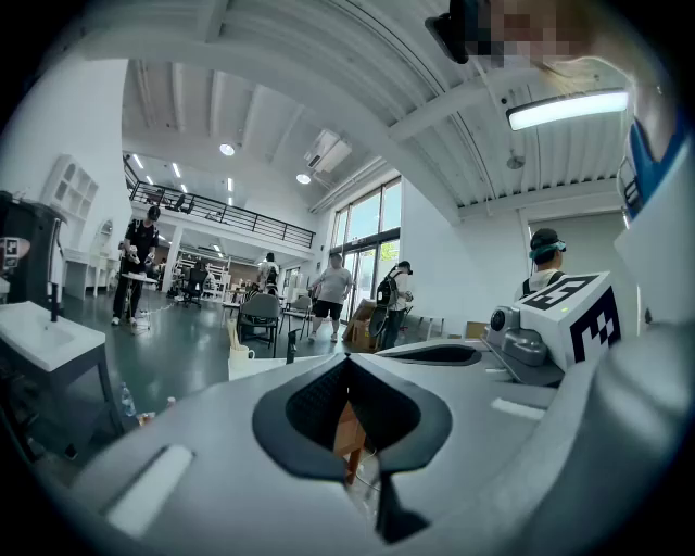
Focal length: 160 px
Pixel (422, 255) and pixel (312, 239): distance?
[a] 2 ft
[b] 5 ft
[c] 9 ft
[d] 18 ft
[d]
depth of pixel (299, 207)
[a] 6 ft
[b] 23 ft
[c] 3 ft
[d] 12 ft
[b]
how far past pixel (422, 255) is pixel (290, 201), depth-wise
[a] 42 ft
[b] 23 ft
[c] 12 ft
[c]
how far is pixel (369, 232) from pixel (445, 325) in real life
[a] 11 ft
[b] 4 ft
[c] 7 ft
[a]
What is the distance between the camera and pixel (369, 232)?
[a] 8 ft
[b] 31 ft
[c] 16 ft
[c]
Compute the depth of pixel (312, 239) in camera coordinates.
[a] 24 ft
[b] 38 ft
[a]
